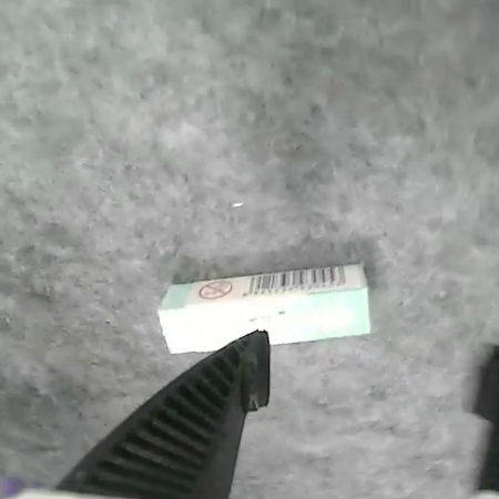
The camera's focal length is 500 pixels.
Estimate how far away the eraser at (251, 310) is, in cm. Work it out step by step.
True size ≈ 6.0 cm
Endpoints: (159, 319), (368, 299)
Apparent size = sqrt((368 - 159)^2 + (319 - 299)^2) = 210 px
Distance from the camera = focal length * true size / apparent size = 500 * 6.0 / 210 = 14.3 cm
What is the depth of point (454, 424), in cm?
17.7
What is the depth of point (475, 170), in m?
0.141
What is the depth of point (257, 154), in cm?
13.9
